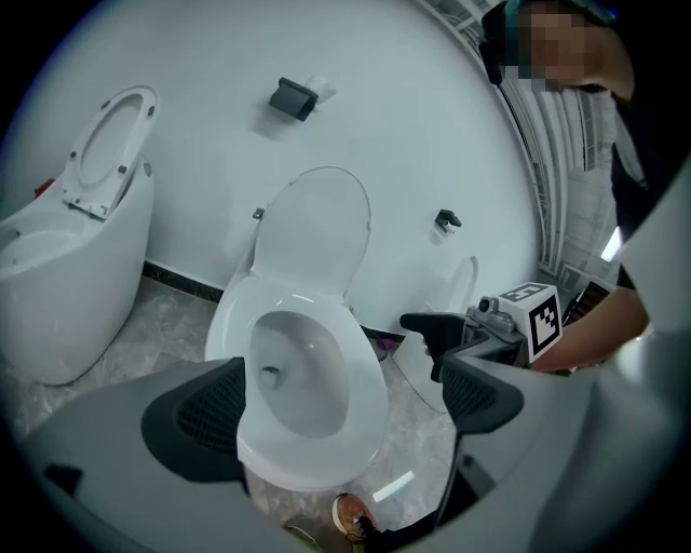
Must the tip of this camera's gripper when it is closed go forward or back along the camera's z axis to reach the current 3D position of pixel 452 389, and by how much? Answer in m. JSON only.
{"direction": "back", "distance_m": 0.021}

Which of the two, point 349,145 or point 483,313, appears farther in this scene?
point 349,145

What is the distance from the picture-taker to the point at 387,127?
0.664m

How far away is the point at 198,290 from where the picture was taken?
2.212 ft

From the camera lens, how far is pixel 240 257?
70.3cm

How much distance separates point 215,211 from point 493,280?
2743mm

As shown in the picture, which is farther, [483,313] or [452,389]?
[483,313]

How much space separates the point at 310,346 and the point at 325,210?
1.360 ft

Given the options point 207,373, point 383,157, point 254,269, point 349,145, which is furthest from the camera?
point 383,157

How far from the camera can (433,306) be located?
997 mm

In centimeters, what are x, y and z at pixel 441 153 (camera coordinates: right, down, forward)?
(59.9, -78.7, 81.2)

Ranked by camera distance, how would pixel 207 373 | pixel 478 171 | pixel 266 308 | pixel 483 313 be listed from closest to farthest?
pixel 207 373 < pixel 483 313 < pixel 266 308 < pixel 478 171

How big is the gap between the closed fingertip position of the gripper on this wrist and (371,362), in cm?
27.4

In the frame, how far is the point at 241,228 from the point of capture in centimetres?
65.6

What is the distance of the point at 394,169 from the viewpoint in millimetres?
775

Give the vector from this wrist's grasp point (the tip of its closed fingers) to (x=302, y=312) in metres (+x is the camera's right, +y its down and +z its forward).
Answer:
(-0.128, 0.044, 0.313)

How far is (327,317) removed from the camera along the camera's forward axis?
439 mm

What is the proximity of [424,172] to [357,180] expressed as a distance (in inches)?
24.26

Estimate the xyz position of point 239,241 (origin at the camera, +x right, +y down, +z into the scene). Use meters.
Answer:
(-0.508, -0.165, 0.674)

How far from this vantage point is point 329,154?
0.650 meters

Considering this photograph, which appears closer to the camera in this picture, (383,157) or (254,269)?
(254,269)

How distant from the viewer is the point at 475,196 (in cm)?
104.1

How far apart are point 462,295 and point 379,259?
2.320 feet

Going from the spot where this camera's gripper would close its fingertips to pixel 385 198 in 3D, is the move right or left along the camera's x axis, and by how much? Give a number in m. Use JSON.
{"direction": "right", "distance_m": 0.203}

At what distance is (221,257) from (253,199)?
1.044 ft

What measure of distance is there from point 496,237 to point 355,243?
177.8 cm

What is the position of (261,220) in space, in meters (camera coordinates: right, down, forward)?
(-0.241, -0.157, 0.415)
